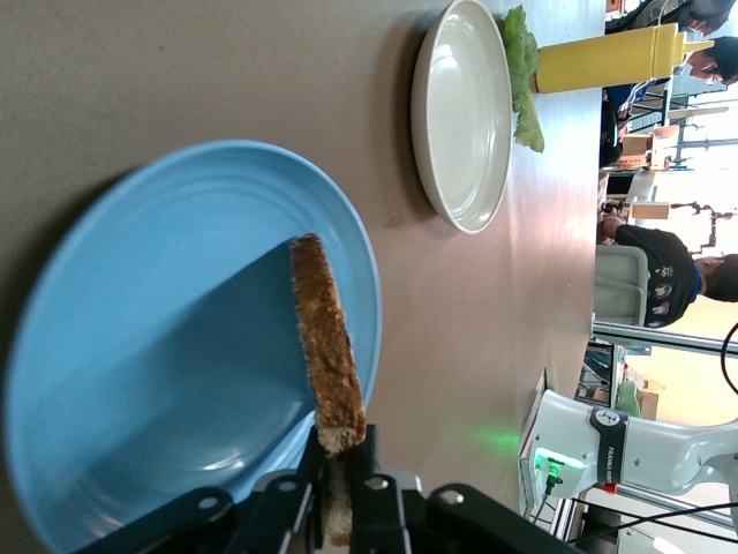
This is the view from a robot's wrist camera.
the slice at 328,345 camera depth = 14.8 cm
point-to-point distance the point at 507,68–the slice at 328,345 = 41.0 cm
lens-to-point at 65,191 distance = 16.2 cm
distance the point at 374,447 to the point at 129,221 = 12.4 cm
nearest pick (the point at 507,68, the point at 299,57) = The point at 299,57
